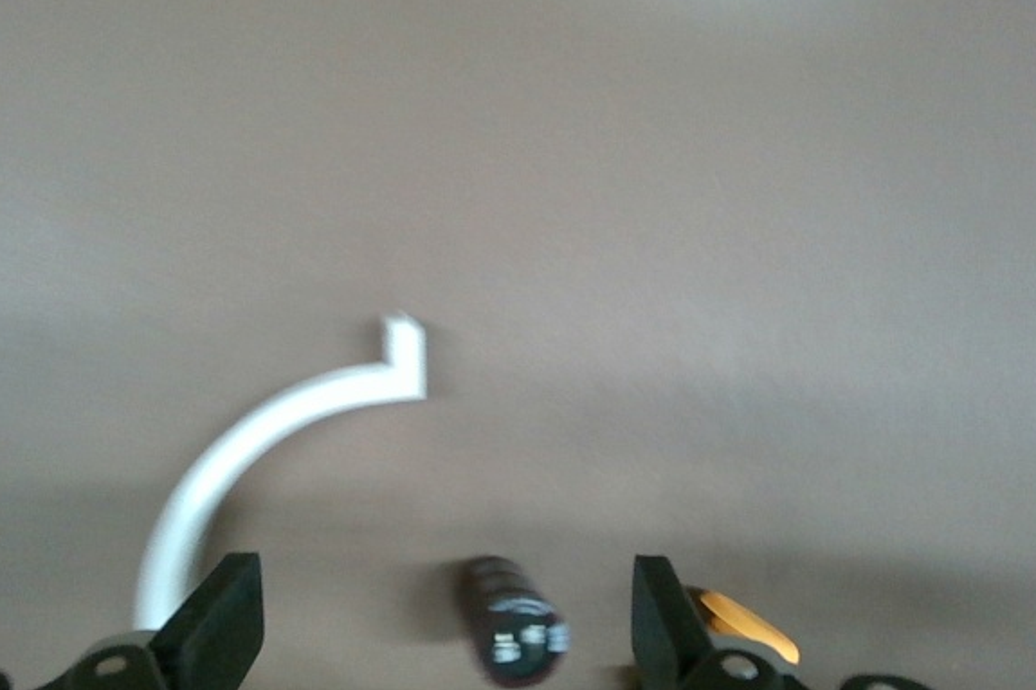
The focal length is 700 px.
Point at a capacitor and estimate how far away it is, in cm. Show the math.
Location: (510, 620)
Opposite edges: (471, 636), (544, 600)
Size in the image = √((544 − 471)² + (636 − 600)²) = 81 px
Real size ≈ 2.5 cm
Depth = focal length × real size ÷ size in the image = 700 × 2.5 ÷ 81 = 21.6 cm
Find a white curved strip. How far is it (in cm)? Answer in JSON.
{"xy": [253, 458], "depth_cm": 22.7}
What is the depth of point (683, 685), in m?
0.10
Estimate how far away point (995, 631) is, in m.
0.30
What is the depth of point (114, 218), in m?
0.23
